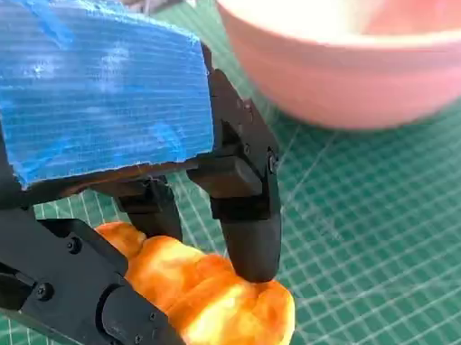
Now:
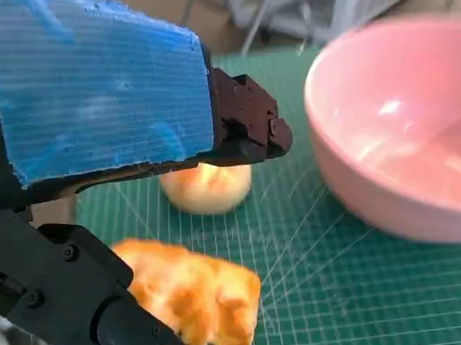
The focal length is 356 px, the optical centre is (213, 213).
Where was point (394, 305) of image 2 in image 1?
[384, 208]
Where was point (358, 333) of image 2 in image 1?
[358, 249]
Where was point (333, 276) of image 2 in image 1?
[307, 200]
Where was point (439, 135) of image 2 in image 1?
[364, 30]
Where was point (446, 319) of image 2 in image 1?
[440, 204]
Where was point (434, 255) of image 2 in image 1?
[403, 146]
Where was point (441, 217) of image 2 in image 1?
[414, 66]
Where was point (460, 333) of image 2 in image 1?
out of view
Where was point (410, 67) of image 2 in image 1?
out of view
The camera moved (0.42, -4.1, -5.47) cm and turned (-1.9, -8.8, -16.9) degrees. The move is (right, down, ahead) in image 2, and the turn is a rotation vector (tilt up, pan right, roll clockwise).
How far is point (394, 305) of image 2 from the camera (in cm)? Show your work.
Match in image 1: (384, 208)
Lens distortion: small
Corrected for the turn = (384, 208) rotated by (1.9, 8.8, 16.9) degrees = (451, 258)
Disparity in x = 451 − 394 = 57 px
Pixels from centre = 451 − 213 = 238 px
Depth = (focal length × move right − pixels from centre × move ahead) ÷ disparity = (356 × 0.42 − 238 × (-5.47)) ÷ 57 = (149.52 − (-1301.86)) ÷ 57 = 1451.38 ÷ 57 = 25.5 cm
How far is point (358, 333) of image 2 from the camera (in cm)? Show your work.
Match in image 1: (358, 249)
Lens distortion: small
Corrected for the turn = (358, 249) rotated by (1.9, 8.8, 16.9) degrees = (408, 291)
Disparity in x = 408 − 358 = 50 px
Pixels from centre = 408 − 213 = 195 px
Depth = (focal length × move right − pixels from centre × move ahead) ÷ disparity = (356 × 0.42 − 195 × (-5.47)) ÷ 50 = (149.52 − (-1066.65)) ÷ 50 = 1216.17 ÷ 50 = 24.3 cm
